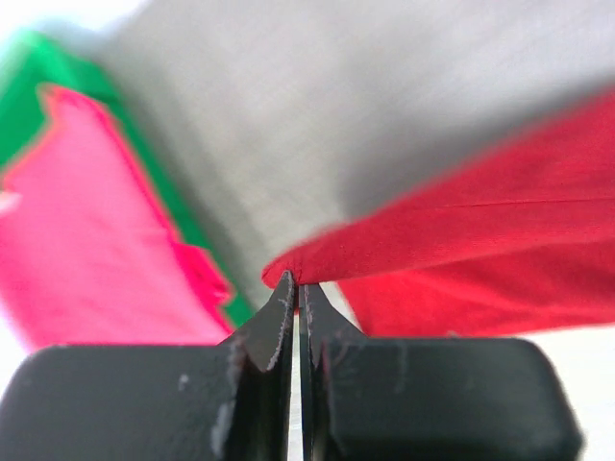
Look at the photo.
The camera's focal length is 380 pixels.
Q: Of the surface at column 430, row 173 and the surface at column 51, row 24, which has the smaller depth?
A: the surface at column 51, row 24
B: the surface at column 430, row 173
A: B
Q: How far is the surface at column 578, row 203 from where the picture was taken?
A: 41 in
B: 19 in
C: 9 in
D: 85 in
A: C
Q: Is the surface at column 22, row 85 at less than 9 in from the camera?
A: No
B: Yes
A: A
